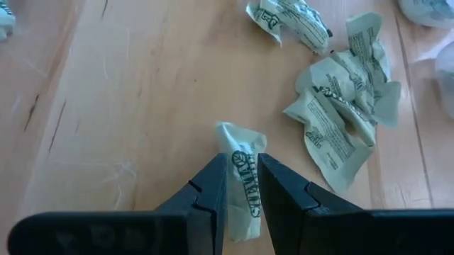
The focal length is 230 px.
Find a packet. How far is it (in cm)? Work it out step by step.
Location: (242, 142)
Opposite edges: (240, 128), (253, 237)
Apparent size = √((253 − 240)² + (237 − 128)²) = 110 px
Physical size ≈ 5.3 cm
Depth = focal length × physical size ÷ apparent size = 230 × 5.3 ÷ 110 = 11.1 cm
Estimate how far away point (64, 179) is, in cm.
10.4
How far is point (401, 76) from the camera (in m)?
0.17
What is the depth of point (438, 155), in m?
0.15
